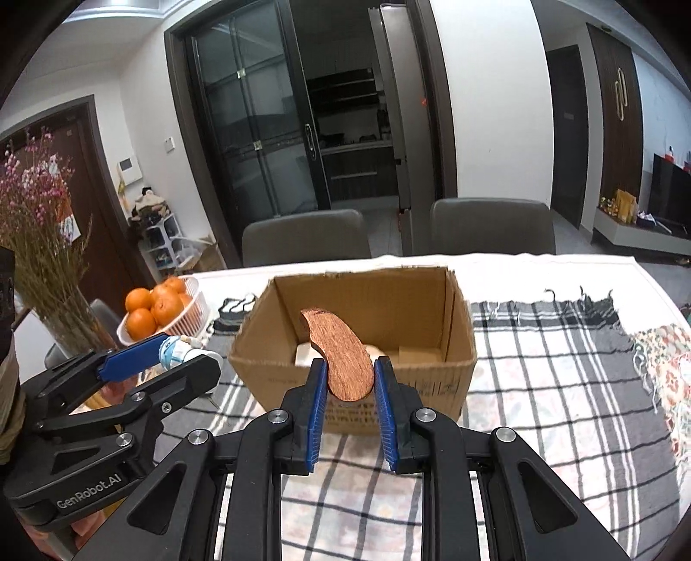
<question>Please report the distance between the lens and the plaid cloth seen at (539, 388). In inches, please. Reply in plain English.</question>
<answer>The plaid cloth seen at (539, 388) lies at roughly 11.5 in from the camera.</answer>
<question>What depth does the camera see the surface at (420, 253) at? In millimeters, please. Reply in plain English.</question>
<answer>From the lens, the surface at (420, 253) is about 1800 mm away.</answer>
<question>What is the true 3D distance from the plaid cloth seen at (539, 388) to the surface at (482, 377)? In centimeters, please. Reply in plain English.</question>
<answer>The plaid cloth seen at (539, 388) and the surface at (482, 377) are 9.3 cm apart.</answer>
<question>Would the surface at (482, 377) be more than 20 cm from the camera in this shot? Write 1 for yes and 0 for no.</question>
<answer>1</answer>
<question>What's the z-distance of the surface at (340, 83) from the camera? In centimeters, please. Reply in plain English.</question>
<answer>The camera is separated from the surface at (340, 83) by 247.6 cm.</answer>
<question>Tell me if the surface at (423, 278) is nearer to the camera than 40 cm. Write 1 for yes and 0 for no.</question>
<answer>1</answer>
